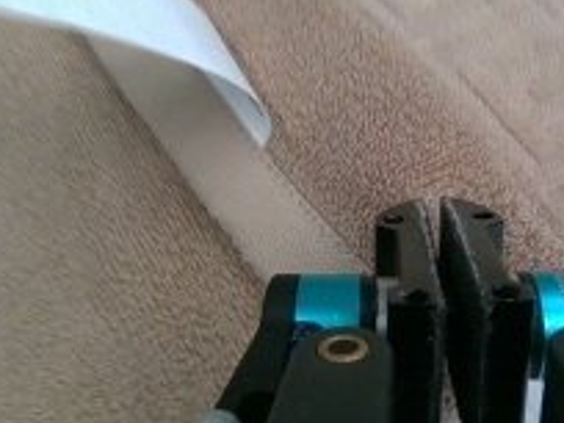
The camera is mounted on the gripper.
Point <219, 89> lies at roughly 15.3cm from the camera.
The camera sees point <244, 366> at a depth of 7.6cm.
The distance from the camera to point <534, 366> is 7.6cm.
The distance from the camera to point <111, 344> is 12.9cm.
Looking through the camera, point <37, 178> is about 15.4cm away.
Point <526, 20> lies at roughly 14.4cm from the camera.
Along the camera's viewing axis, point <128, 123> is 15.5cm out.
